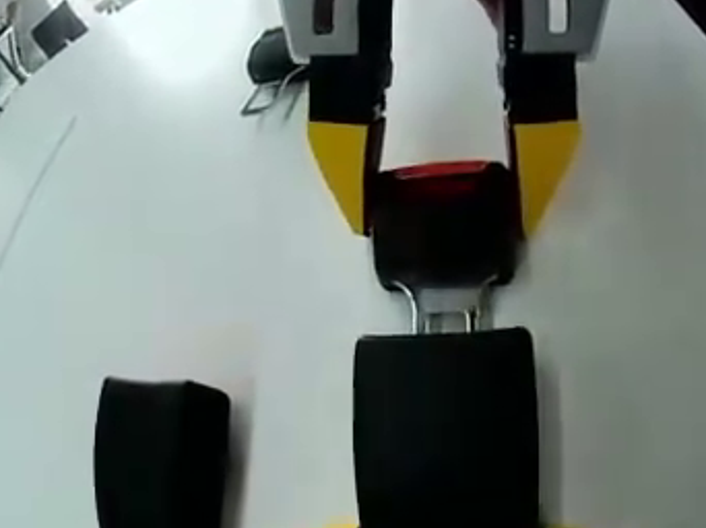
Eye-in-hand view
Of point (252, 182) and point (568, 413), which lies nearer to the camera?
point (568, 413)

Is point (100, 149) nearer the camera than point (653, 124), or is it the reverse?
point (653, 124)

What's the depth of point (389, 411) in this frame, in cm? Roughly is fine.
10

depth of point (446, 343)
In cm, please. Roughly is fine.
10

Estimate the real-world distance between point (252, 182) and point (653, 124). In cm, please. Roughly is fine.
19

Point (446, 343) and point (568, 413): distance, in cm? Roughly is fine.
5

